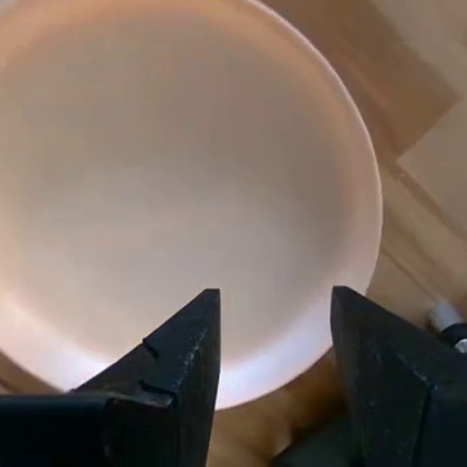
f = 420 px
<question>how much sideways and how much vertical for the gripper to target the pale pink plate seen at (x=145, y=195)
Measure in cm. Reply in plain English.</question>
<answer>Before approaching the pale pink plate, the arm must first move 5.1 cm to the left and 0.6 cm up.</answer>
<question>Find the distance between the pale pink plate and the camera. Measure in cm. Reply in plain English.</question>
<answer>The photo places the pale pink plate at a depth of 18.6 cm.</answer>
